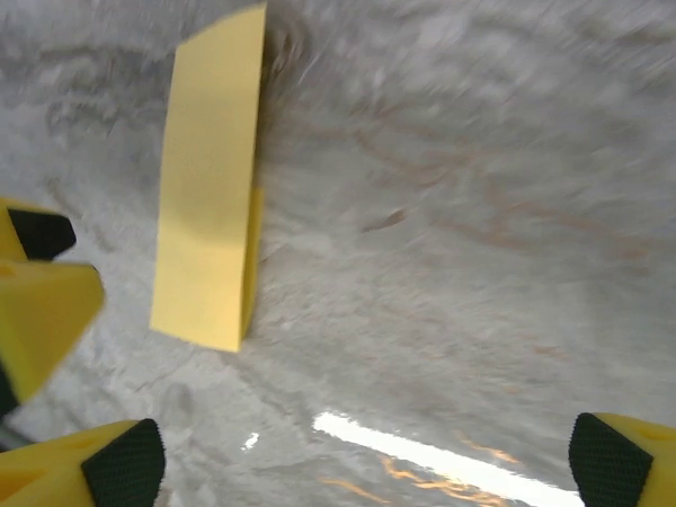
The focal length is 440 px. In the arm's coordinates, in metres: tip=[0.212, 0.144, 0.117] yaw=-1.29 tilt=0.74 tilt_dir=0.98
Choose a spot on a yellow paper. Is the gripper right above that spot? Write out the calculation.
Yellow paper: pixel (208, 147)
Spot straight below the gripper: (492, 376)
Gap right in the image ≈ -0.168 m
Gap up in the image ≈ 0.133 m
Image right, in the arm's axes = (cos(yaw), sin(yaw)) = (cos(-1.29), sin(-1.29)) = (0.277, -0.961)
Image up, in the arm's axes = (-sin(yaw), cos(yaw)) = (0.961, 0.277)
Move = gap right × image right + gap up × image up = -0.168 × (0.277, -0.961) + 0.133 × (0.961, 0.277) = (0.081, 0.198) m
New position = tip + move = (0.212, 0.144) + (0.081, 0.198) = (0.293, 0.342) m
Distance to move = √(0.081² + 0.198²) = 0.214 m
Lined up (within 0.02 m)? 0.214 ≥ 0.02, so no
